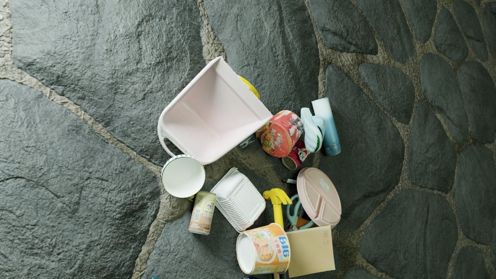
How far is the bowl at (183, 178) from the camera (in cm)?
96.7
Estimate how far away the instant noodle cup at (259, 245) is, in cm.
105.1
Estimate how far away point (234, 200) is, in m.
1.052
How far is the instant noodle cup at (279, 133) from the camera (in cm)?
117.0
